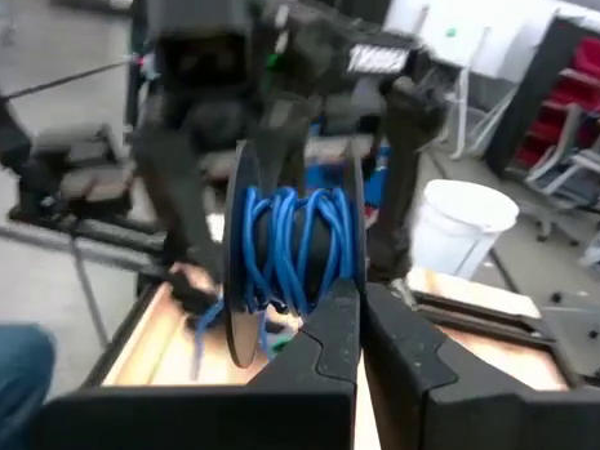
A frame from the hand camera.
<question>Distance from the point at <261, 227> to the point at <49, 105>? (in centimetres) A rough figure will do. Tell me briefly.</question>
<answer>The point at <49, 105> and the point at <261, 227> are 345 centimetres apart.</answer>
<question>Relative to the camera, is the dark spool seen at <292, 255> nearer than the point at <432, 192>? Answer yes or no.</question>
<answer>Yes</answer>
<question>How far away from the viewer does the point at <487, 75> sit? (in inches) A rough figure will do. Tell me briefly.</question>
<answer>The point at <487, 75> has a depth from the camera of 179 inches.</answer>
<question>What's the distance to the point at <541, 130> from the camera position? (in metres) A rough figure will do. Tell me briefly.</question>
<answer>The z-distance from the camera to the point at <541, 130> is 4.05 metres.</answer>
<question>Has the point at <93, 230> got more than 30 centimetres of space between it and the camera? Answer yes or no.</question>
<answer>Yes</answer>
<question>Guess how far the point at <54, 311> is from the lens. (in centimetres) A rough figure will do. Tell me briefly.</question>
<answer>The estimated depth of the point at <54, 311> from the camera is 157 centimetres.</answer>
